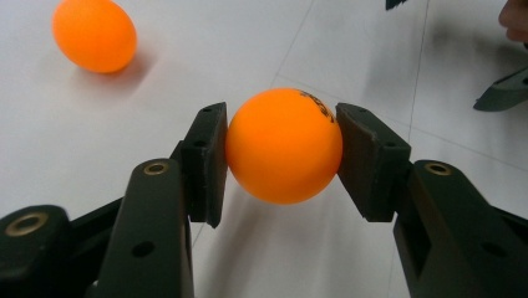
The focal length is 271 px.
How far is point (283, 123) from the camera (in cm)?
7.1
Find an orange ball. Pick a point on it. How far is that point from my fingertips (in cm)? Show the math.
Where the fingertips would meet: pixel (275, 137), depth ≈ 10.8 cm
Orange ball: pixel (284, 145), depth ≈ 7.0 cm
Forward = object depth - fingertip depth = 7.0 - 10.8 = -3.8 cm
Right of the fingertips ≈ 0.1 cm
Down from the fingertips ≈ 0.4 cm
Straight-line distance = √(forward² + right² + down²) = √((-3.8)² + 0.1² + 0.4²) = 3.8 cm
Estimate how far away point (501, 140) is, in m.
0.18
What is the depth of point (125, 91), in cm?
15.9
